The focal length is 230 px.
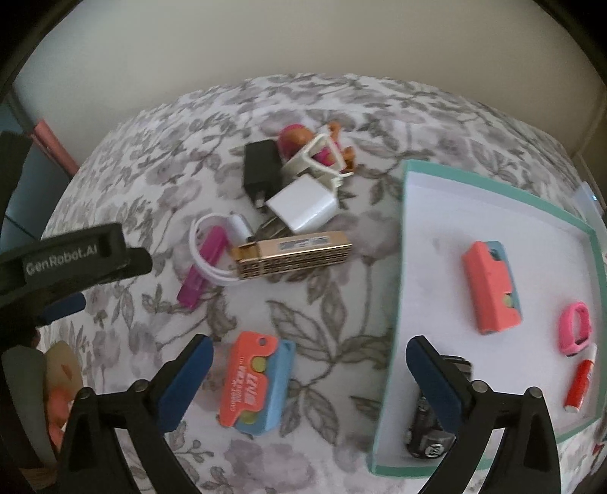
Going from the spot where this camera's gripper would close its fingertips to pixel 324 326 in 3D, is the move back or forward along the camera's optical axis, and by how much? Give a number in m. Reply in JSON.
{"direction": "forward", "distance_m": 0.029}

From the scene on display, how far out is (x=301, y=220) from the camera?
165 millimetres

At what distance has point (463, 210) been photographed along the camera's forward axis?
173 mm

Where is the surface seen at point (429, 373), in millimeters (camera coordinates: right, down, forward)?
(51, 44, 80)

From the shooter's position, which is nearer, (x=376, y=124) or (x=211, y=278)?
(x=211, y=278)

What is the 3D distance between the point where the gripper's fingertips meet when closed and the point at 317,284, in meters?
0.048

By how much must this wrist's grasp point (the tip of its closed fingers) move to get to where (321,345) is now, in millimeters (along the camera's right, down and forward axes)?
(8, 16, 24)

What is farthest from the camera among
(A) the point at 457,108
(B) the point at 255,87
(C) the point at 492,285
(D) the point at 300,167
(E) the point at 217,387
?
(B) the point at 255,87

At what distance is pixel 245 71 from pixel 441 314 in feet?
1.797

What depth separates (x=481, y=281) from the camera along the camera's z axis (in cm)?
13.2

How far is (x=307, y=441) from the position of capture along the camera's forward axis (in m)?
0.127

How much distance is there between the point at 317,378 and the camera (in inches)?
5.69

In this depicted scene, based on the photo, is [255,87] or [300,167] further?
[255,87]

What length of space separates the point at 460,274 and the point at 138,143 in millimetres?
560

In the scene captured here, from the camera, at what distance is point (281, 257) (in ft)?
0.483

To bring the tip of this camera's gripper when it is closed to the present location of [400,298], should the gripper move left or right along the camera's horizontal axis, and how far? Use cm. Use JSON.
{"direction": "right", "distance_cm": 5.2}

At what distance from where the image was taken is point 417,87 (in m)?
0.270

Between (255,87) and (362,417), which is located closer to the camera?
(362,417)

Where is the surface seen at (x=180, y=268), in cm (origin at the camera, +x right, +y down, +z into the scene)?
(-11.8, 0.1, 19.3)

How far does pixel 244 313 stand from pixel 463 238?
0.188 meters

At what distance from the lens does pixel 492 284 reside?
12.5 centimetres

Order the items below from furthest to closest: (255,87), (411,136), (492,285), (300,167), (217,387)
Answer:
(255,87) > (411,136) > (300,167) > (217,387) > (492,285)

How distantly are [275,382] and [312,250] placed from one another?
0.088m

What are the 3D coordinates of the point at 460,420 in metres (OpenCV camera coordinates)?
(0.051, 0.051, 0.053)

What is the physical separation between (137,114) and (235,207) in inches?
24.73

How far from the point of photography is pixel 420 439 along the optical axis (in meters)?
0.100

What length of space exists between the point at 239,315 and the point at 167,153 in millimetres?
294
